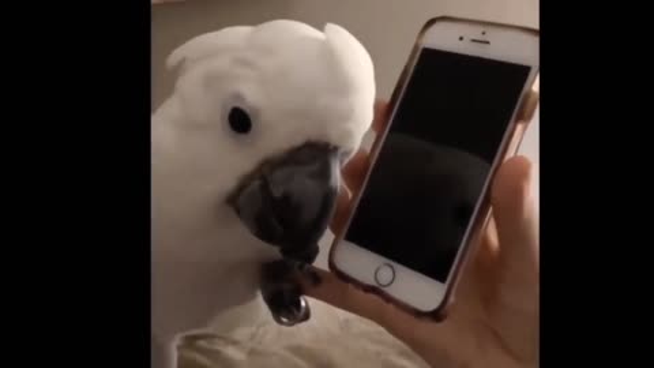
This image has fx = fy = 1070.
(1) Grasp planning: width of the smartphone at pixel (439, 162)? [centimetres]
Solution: approx. 5.5 centimetres
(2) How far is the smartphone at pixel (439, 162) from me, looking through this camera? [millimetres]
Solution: approx. 474 millimetres
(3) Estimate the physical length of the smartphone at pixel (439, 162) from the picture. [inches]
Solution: approx. 5.2 inches
